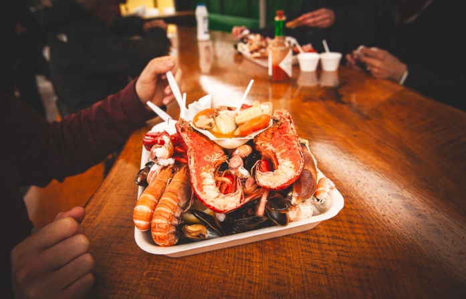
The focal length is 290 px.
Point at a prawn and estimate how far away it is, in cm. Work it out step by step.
Position in the image: (171, 209)
Opposite edges: (159, 245), (186, 165)
Size in pixels = √((186 − 159)² + (245 − 165)²) = 84 px
Actual size ≈ 11.9 cm
Distance = focal length × actual size ÷ size in pixels = 290 × 11.9 ÷ 84 = 41.1 cm
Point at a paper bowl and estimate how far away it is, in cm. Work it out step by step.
Position in the image: (230, 141)
Opposite edges: (194, 129), (271, 125)
Size in pixels = √((271 − 194)² + (129 − 125)²) = 77 px
Actual size ≈ 12.2 cm
Distance = focal length × actual size ÷ size in pixels = 290 × 12.2 ÷ 77 = 45.9 cm
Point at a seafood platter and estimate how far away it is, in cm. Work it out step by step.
Position in the image: (227, 181)
Opposite edges: (139, 193), (317, 169)
Size in pixels = √((317 − 139)² + (193 − 169)²) = 180 px
Actual size ≈ 27.1 cm
Distance = focal length × actual size ÷ size in pixels = 290 × 27.1 ÷ 180 = 43.7 cm
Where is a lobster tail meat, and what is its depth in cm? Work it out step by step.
Position in the image: (208, 170)
Opposite edges: (182, 119), (228, 211)
Size in pixels = √((228 − 182)² + (211 − 119)²) = 103 px
Actual size ≈ 15.4 cm
Distance = focal length × actual size ÷ size in pixels = 290 × 15.4 ÷ 103 = 43.4 cm
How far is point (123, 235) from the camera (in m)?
0.46
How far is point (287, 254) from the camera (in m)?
0.42
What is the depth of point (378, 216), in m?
0.48
